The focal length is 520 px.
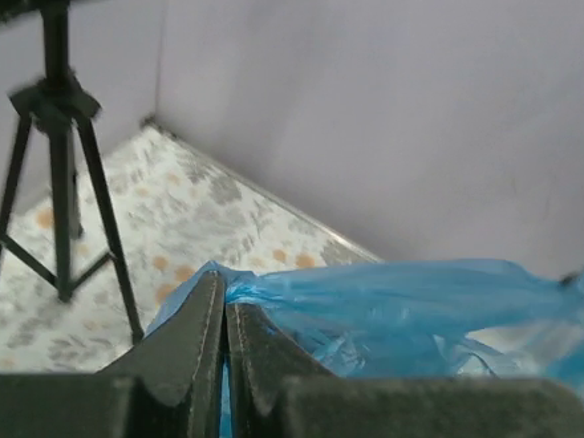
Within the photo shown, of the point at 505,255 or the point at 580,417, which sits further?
the point at 505,255

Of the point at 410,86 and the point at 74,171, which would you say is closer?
the point at 74,171

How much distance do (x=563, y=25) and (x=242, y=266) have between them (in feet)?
1.516

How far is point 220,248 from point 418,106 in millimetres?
323

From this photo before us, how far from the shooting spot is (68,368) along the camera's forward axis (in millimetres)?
556

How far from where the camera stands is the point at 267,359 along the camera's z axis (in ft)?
0.277

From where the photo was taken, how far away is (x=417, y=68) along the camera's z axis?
653 mm

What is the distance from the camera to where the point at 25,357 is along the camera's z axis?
1.803 feet

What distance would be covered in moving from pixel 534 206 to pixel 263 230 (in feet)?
1.177

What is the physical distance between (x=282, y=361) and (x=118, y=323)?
0.577 m

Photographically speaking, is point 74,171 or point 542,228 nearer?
point 74,171

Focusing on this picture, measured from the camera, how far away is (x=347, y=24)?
2.164 ft

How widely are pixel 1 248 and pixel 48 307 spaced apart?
0.149m

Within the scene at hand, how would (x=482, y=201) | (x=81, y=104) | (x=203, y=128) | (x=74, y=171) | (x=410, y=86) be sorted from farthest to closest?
(x=203, y=128) > (x=482, y=201) > (x=410, y=86) > (x=74, y=171) > (x=81, y=104)

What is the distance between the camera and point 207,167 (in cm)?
83.7

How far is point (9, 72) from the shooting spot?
0.559m

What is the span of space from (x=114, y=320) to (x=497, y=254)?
0.521 meters

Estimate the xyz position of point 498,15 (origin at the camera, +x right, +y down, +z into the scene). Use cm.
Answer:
(21.8, -21.7, 58.1)

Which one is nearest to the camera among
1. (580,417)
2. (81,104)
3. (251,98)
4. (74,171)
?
(580,417)

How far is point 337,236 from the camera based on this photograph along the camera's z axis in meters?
0.816

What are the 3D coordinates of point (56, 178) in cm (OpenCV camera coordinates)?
(-21.5, -3.7, 45.4)

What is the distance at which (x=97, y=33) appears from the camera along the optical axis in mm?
659

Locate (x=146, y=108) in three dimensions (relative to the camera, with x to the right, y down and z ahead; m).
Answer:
(-0.247, -0.188, 0.863)
